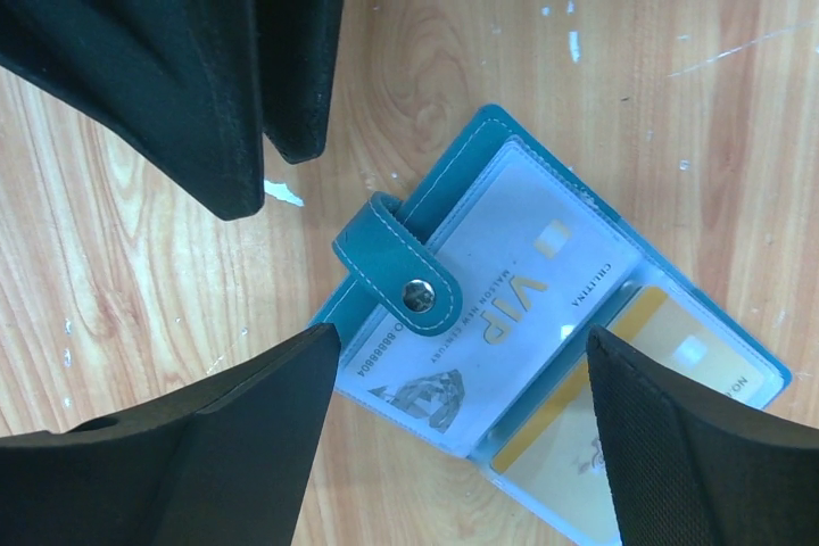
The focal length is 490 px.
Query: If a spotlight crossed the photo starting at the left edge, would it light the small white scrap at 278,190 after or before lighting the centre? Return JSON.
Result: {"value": "before"}
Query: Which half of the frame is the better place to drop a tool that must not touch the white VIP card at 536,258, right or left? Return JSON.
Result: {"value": "left"}
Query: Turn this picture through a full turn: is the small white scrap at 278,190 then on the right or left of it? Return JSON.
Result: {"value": "left"}
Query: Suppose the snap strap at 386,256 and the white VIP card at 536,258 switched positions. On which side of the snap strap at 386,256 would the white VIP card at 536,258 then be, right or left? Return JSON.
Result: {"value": "left"}
